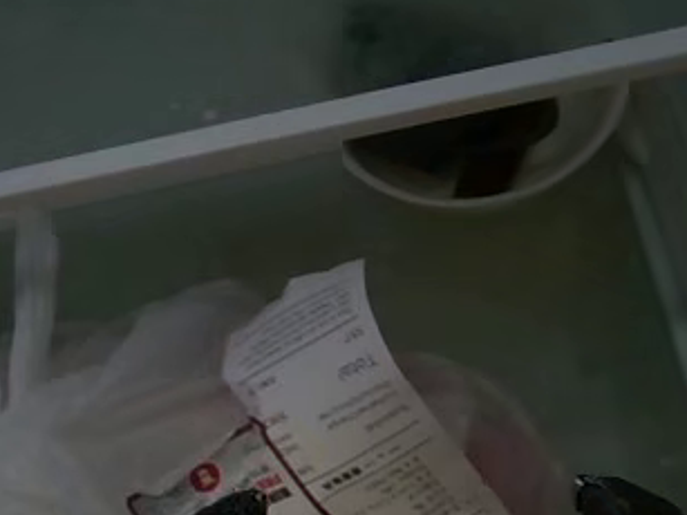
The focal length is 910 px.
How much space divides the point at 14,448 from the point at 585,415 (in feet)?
0.852

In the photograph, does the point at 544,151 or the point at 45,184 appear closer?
the point at 45,184

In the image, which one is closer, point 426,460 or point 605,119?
point 426,460

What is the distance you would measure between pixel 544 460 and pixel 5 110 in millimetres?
230

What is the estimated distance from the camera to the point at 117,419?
280 mm

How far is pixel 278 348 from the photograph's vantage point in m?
0.282

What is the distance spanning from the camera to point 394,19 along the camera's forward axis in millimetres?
270

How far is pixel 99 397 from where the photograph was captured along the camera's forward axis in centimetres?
28.2

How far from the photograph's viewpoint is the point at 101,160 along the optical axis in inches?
10.18

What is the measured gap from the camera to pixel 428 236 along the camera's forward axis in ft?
1.548

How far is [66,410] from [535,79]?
0.554 ft

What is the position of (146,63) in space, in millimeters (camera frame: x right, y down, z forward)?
(-59, -58, 279)

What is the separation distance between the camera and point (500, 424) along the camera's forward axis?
0.344m

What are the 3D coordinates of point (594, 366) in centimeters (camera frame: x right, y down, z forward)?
(11.9, 5.2, 42.7)

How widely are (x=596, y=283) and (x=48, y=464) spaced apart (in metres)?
0.282

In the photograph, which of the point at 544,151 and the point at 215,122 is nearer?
the point at 215,122

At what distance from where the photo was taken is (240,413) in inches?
11.39
